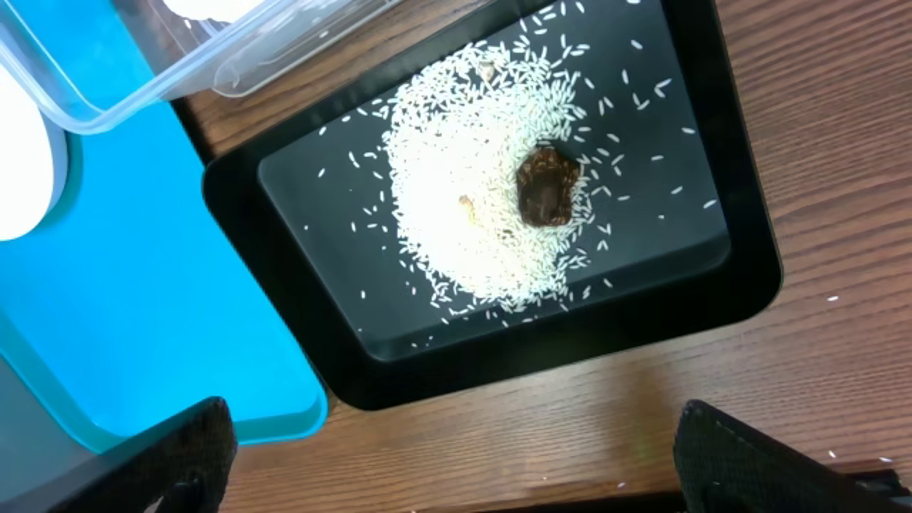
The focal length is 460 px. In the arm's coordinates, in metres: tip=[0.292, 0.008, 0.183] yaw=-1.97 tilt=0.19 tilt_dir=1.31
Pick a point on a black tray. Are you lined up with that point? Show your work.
Black tray: pixel (688, 265)
Where the gripper would land: (515, 175)
Gap right in the image ≈ 0.103 m
Gap up in the image ≈ -0.048 m
Image right, in the arm's axes = (cos(yaw), sin(yaw)) = (cos(-1.97), sin(-1.97)) = (-0.389, -0.921)
Image up, in the arm's axes = (-sin(yaw), cos(yaw)) = (0.921, -0.389)
Move = gap right × image right + gap up × image up = 0.103 × (-0.389, -0.921) + (-0.048) × (0.921, -0.389) = (-0.084, -0.076) m
Goal = tip + move = (0.292, 0.008) + (-0.084, -0.076) = (0.208, -0.068) m
Length of the move = √((-0.084)² + (-0.076)²) = 0.113 m
Lined up (within 0.02 m)? 0.113 ≥ 0.02, so no
